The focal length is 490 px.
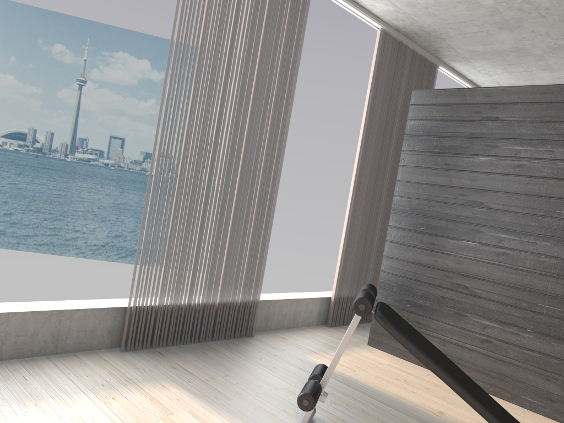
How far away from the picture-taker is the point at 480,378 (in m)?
3.41

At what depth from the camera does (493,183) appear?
3475 mm

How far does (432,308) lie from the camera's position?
12.2 ft

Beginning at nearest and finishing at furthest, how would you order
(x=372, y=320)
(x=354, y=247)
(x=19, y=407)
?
(x=19, y=407) < (x=372, y=320) < (x=354, y=247)

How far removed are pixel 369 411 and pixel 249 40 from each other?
8.10ft

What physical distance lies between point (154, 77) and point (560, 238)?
31091 millimetres

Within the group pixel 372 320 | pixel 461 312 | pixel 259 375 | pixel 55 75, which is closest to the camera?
pixel 259 375

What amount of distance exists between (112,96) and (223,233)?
30051mm

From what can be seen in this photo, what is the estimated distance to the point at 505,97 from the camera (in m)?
3.48

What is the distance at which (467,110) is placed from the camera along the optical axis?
366cm

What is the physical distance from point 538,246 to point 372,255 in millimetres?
1744

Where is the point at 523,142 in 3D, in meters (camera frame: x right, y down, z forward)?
(1.66, -0.48, 3.36)

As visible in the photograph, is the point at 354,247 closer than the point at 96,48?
Yes

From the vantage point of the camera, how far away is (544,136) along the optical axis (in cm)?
327

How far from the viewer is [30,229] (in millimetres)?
30047

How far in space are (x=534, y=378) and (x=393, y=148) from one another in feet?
7.81

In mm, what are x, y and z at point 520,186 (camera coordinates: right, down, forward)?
(1635, -168, 3345)

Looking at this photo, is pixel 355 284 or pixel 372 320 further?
pixel 355 284

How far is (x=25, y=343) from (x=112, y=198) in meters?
30.0

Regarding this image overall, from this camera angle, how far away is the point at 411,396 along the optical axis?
10.1ft

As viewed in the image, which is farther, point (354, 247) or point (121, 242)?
point (121, 242)

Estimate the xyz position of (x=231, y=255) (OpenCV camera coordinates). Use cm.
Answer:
(-37, 32, 354)

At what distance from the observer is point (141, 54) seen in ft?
102
